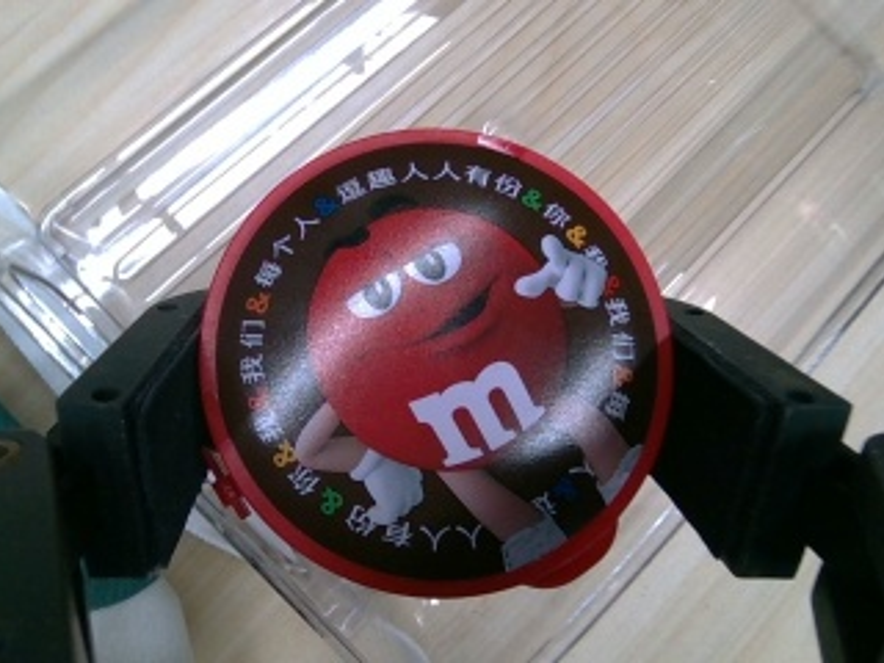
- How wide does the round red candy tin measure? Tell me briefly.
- Somewhere near 57 millimeters.
